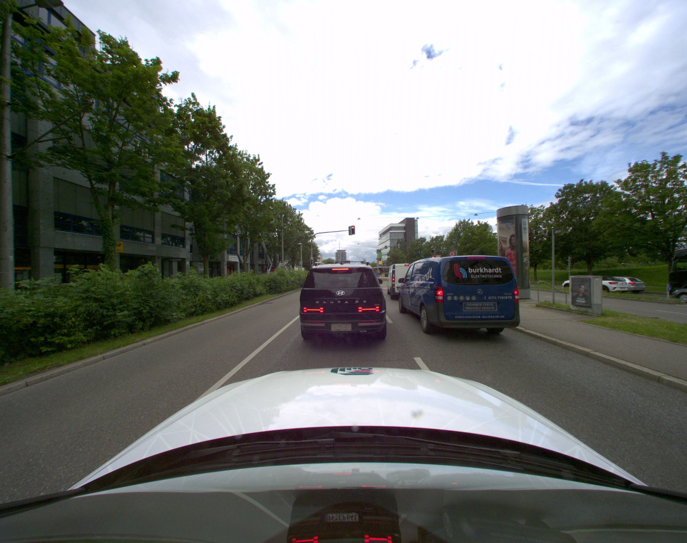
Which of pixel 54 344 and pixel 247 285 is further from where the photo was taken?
pixel 247 285

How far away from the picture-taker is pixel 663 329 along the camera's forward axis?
6.04 meters

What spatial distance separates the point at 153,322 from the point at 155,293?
81 centimetres

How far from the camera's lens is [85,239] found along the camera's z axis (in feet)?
49.3

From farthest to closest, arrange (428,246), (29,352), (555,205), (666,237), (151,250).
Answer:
(428,246), (555,205), (666,237), (151,250), (29,352)

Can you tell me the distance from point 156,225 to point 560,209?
1766 inches

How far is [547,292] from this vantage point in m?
21.9

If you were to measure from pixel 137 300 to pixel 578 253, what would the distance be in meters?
41.6

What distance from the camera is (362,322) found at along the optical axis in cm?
502

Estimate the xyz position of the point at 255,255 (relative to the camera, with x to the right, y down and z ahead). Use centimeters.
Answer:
(-1546, -238, 4286)

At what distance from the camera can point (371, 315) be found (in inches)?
199

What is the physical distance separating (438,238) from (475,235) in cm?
1670

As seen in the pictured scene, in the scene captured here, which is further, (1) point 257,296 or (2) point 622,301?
(2) point 622,301

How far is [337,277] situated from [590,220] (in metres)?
38.0

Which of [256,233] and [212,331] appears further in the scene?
[256,233]

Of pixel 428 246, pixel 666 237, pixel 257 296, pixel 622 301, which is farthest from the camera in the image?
pixel 428 246

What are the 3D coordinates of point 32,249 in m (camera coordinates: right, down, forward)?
(-15.79, -1.02, 12.86)

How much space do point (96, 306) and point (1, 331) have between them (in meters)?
1.51

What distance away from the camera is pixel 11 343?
4538mm

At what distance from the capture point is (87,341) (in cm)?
561

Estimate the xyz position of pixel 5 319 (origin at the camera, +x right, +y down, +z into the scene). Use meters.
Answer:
(-5.61, 0.80, 4.20)

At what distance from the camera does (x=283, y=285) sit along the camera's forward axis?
18723 mm

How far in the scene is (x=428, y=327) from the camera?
6.23 m
